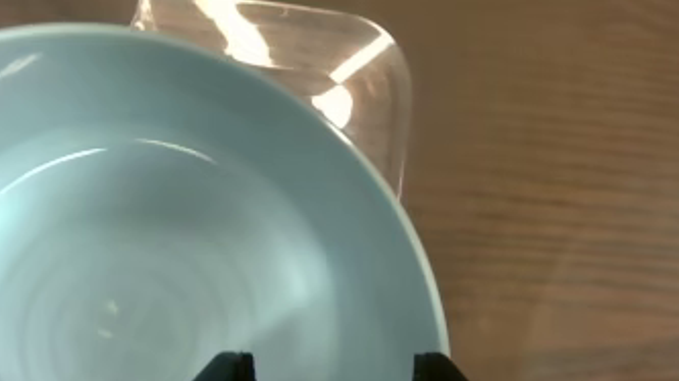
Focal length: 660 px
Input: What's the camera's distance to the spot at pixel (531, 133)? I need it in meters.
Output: 0.18 m.
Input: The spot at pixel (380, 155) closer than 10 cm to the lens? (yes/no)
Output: No.
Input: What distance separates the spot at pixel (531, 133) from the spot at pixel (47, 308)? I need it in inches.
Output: 5 in.
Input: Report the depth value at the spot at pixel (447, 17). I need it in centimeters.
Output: 17 cm.
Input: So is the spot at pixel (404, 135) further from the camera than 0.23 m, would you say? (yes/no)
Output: No.
